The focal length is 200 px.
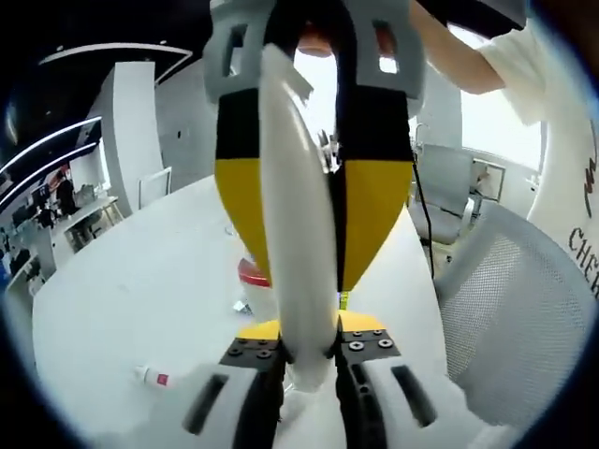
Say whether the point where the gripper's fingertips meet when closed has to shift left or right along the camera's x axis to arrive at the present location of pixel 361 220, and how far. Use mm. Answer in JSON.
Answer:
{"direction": "right", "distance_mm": 19}

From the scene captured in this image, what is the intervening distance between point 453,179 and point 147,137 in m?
3.550

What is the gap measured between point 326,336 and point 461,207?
5.323 feet

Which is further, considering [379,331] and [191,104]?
[191,104]

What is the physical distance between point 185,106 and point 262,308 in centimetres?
355.4

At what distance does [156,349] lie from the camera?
0.588 feet

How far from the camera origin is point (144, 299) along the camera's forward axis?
0.264 meters

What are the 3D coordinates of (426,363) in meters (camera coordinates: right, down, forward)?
(0.144, 0.164, 0.153)

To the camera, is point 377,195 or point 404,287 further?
point 404,287

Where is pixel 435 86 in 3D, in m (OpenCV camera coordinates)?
(1.567, -1.624, 1.502)

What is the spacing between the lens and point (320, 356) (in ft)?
0.239

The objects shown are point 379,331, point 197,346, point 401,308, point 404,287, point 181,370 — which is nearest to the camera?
point 379,331

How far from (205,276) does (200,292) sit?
1.73 inches

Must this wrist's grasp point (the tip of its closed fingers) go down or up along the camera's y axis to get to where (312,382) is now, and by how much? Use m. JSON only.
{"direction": "down", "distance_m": 0.036}

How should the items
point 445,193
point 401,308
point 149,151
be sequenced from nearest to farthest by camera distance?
point 401,308 → point 445,193 → point 149,151

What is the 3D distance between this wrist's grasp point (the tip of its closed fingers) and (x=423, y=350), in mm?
188

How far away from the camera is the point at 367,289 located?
280 millimetres

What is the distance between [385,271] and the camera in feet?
1.019

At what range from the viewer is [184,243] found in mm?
445

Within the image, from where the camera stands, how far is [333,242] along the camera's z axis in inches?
2.19

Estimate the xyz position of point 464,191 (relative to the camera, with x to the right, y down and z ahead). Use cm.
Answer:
(122.3, -24.4, 110.9)

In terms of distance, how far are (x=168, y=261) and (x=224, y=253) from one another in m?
0.149

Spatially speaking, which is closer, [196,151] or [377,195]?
[377,195]

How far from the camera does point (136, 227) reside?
22.55 inches

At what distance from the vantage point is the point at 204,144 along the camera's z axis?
2615 millimetres

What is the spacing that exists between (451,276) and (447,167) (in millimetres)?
1399

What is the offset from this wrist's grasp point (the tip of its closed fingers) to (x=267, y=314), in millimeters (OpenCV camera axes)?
(-31, 34, 42)
